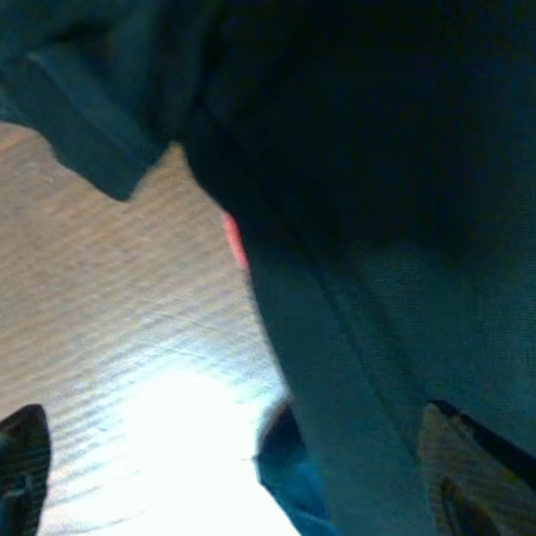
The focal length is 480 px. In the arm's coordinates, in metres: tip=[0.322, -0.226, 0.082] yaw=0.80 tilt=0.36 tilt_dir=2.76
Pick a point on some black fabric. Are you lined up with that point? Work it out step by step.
Black fabric: at (435, 247)
Where the gripper would land: (265, 332)
Error right in the picture ≈ 0.056 m
Error up in the picture ≈ 0.035 m
Picture right, in the arm's axes = (cos(yaw), sin(yaw)) = (cos(0.80), sin(0.80)) = (0.697, 0.717)
Picture up, in the arm's axes = (-sin(yaw), cos(yaw)) = (-0.717, 0.697)
Move = error right × picture right + error up × picture up = 0.056 × (0.697, 0.717) + 0.035 × (-0.717, 0.697) = (0.014, 0.065) m
Target = tip + move = (0.322, -0.226) + (0.014, 0.065) = (0.336, -0.161) m
Length of the move = √(0.014² + 0.065²) = 0.066 m
Lined up (within 0.02 m)? 0.066 ≥ 0.02, so no
